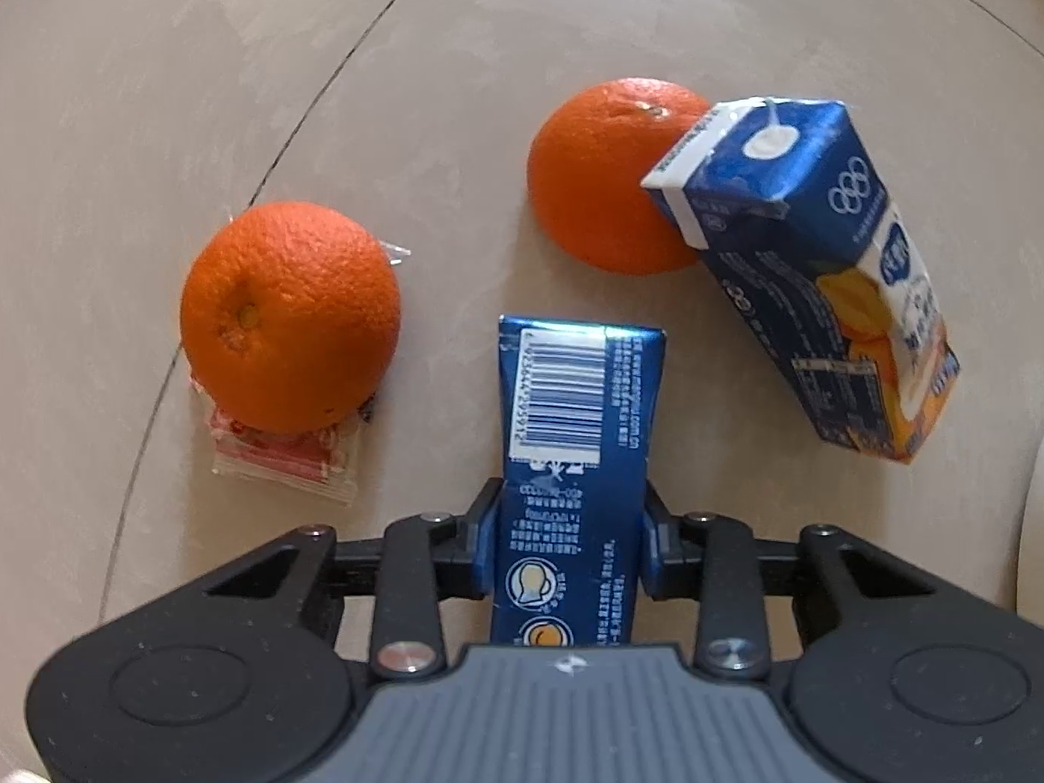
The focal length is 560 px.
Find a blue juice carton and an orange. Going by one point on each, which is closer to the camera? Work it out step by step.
Blue juice carton: at (578, 385), depth ≈ 13.5 cm
Orange: at (292, 311), depth ≈ 15.7 cm
Depths: 13.5 < 15.7
Closer: blue juice carton
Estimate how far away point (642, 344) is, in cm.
13.7
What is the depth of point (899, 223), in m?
0.143
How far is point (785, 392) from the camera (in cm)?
20.7
